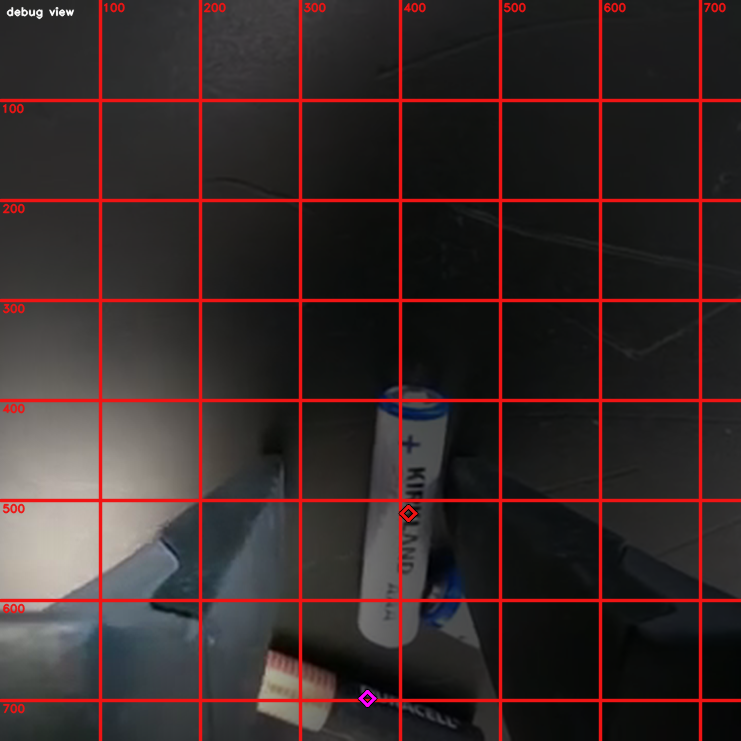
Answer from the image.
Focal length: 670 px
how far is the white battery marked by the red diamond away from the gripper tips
Looks like 0.4 inches.
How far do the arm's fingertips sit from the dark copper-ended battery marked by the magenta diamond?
1.6 inches from the fingertips.
